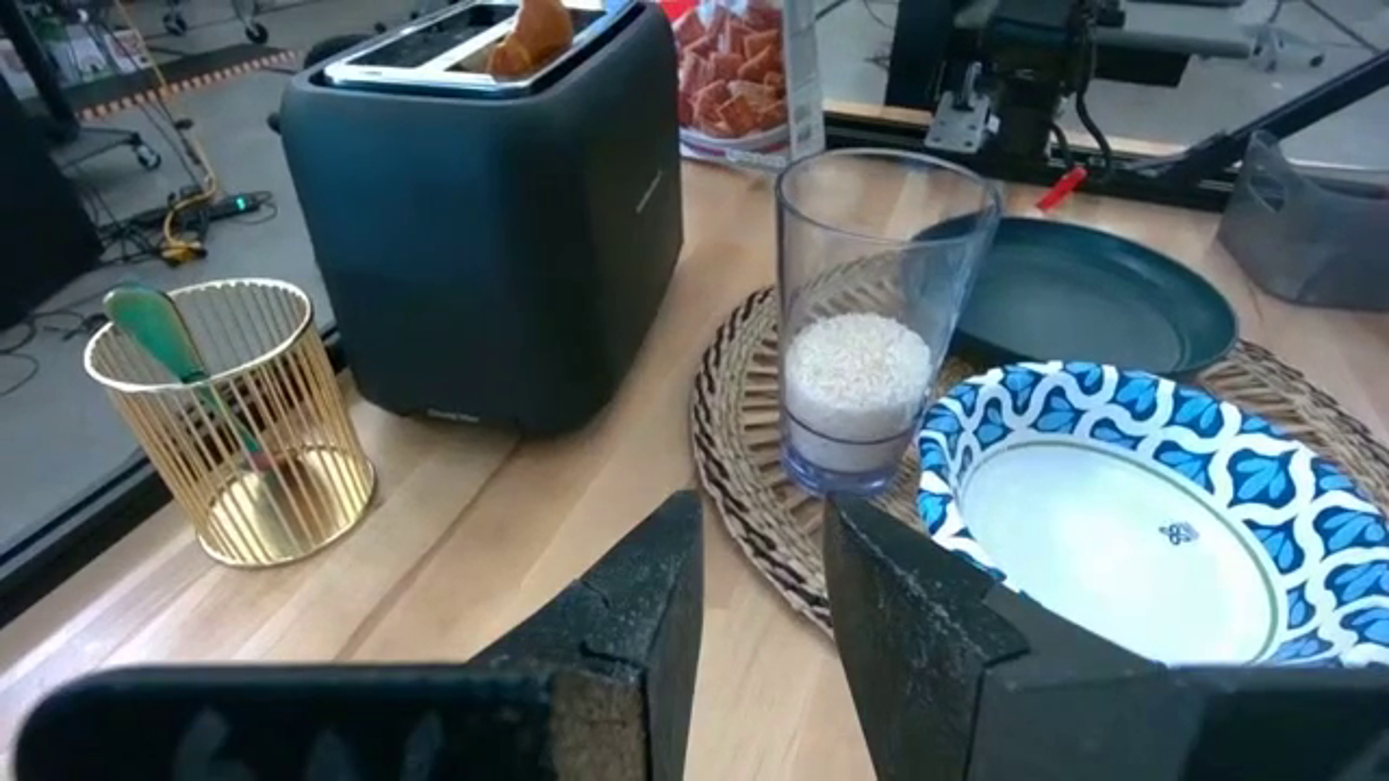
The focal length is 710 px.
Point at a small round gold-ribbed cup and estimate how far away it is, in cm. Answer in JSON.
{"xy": [276, 500], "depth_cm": 31.1}
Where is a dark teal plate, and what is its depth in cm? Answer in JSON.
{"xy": [1081, 296], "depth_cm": 47.9}
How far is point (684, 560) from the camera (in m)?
0.08
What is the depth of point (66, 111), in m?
2.73
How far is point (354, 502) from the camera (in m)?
0.34
